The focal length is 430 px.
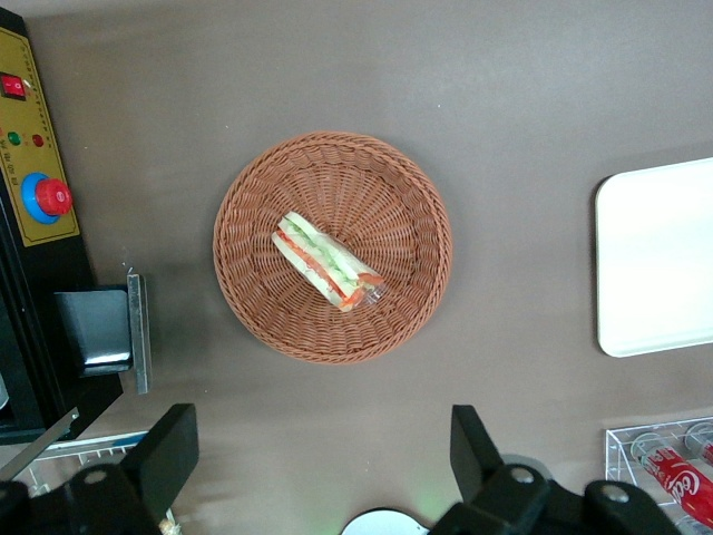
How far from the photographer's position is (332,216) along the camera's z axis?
1.827 feet

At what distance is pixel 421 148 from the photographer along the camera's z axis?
552 millimetres

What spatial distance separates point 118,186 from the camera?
559 millimetres

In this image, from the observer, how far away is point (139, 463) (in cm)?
11.2

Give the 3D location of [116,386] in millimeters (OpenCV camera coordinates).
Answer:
(-349, 162, 616)

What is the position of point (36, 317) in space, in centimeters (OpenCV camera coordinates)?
(-35.2, 4.8, 46.7)

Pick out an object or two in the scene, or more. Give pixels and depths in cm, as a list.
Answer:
- tray (656, 263): 59.5 cm

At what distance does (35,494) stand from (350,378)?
0.532 metres

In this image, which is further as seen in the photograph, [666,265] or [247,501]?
[247,501]

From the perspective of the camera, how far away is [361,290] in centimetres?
47.7

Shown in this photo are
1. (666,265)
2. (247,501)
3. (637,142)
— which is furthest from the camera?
(247,501)

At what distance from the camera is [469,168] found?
56.0 cm

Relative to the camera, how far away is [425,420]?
0.662 metres

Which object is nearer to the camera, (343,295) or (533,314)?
(343,295)

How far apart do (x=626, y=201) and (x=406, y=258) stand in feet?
0.992

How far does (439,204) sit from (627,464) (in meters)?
0.534

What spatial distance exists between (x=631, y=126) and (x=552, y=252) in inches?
7.25

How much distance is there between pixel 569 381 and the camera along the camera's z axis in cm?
64.7
